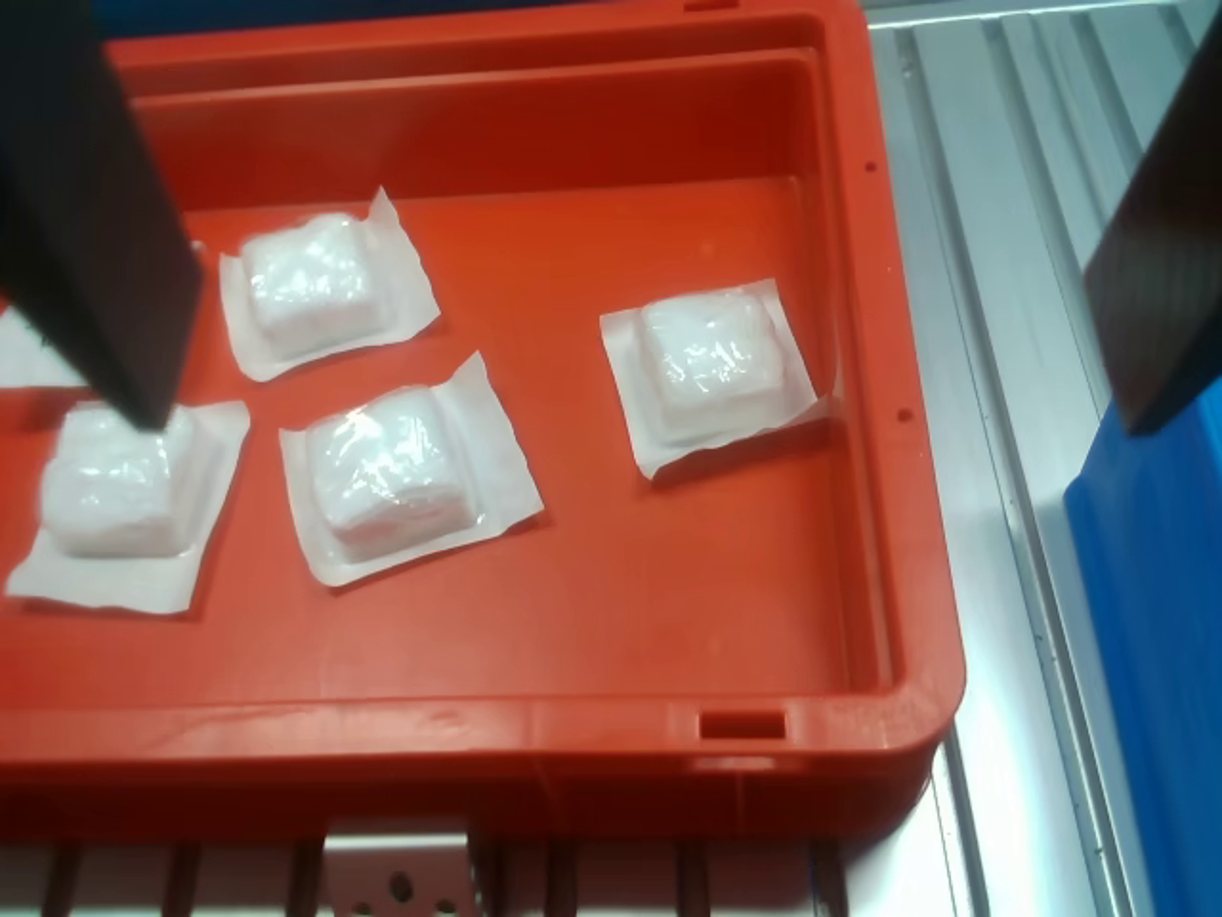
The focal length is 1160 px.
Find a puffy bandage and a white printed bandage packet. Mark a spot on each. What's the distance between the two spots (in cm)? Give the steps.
Puffy bandage: at (121, 486), depth ≈ 41.4 cm
White printed bandage packet: at (401, 478), depth ≈ 40.3 cm
Difference across the image ≈ 10.0 cm
Depth difference = 41.4 - 40.3 = 1.1 cm
Total distance = √(difference across the image² + depth difference²) = √(10.0² + 1.1²) = 10.1 cm
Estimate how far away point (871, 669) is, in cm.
33.4
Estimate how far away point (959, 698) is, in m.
0.29
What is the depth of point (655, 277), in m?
0.48
